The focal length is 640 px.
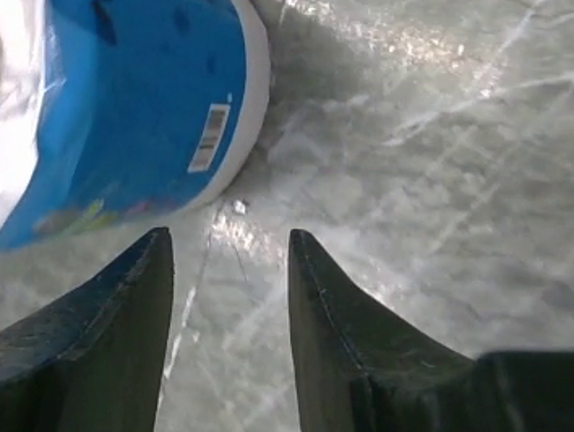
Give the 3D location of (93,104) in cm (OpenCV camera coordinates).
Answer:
(-5.0, -2.9, 16.0)

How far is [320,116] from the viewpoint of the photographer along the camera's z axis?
0.244 metres

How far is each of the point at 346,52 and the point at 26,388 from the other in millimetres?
199

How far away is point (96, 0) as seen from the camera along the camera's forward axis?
159 millimetres

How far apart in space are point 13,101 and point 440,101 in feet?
0.463

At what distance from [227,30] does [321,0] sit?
4.4 cm

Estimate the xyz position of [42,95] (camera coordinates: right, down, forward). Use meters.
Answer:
(-0.062, -0.031, 0.157)

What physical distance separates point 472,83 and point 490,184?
35mm

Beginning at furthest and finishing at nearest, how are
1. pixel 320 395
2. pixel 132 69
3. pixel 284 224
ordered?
1. pixel 284 224
2. pixel 132 69
3. pixel 320 395

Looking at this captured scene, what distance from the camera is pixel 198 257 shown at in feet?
0.901

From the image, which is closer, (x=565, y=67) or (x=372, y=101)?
(x=565, y=67)

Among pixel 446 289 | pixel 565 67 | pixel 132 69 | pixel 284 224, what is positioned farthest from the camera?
pixel 284 224

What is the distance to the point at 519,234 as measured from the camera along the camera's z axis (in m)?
0.220

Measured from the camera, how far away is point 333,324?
0.301 ft

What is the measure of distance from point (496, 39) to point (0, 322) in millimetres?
275

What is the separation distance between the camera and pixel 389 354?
0.263 ft

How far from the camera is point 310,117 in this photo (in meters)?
0.246

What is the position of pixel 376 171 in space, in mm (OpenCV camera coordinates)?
(33, -17, 238)

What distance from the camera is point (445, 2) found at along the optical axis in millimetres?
221

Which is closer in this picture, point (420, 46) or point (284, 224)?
point (420, 46)

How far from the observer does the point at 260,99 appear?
24.1 cm

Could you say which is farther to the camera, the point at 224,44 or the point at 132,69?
the point at 224,44

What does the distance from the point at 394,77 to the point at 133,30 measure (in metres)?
0.102
